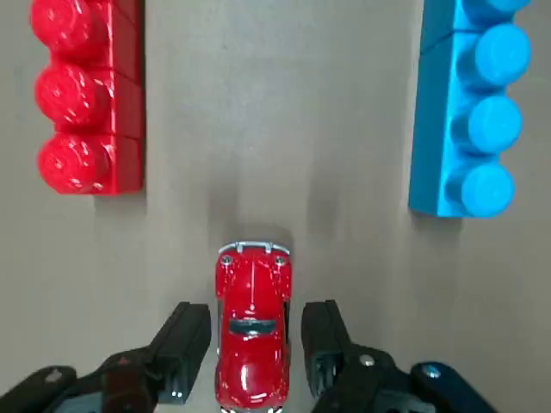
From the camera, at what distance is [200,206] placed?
0.211m

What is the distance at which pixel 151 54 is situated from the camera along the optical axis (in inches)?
7.84

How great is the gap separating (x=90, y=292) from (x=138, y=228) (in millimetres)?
53

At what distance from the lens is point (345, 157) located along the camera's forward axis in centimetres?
21.1

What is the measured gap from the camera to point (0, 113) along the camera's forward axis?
0.199 metres

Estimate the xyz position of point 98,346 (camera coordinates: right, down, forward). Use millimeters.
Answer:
(-119, 90, 218)

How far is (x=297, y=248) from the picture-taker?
0.710ft

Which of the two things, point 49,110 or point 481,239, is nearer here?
point 49,110

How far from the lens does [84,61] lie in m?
0.156

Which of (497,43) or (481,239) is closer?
(497,43)

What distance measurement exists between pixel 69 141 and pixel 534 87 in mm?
272

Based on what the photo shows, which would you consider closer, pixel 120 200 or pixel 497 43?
pixel 497 43

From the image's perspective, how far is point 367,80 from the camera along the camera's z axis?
207 millimetres

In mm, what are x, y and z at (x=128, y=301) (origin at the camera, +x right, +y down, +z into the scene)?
(-97, 60, 216)

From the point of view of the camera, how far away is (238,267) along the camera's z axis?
17.1 cm

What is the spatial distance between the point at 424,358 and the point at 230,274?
15.6 cm

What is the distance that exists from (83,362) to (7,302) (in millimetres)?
62

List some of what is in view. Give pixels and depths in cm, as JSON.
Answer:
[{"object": "bars", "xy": [125, 107], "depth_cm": 17.8}]
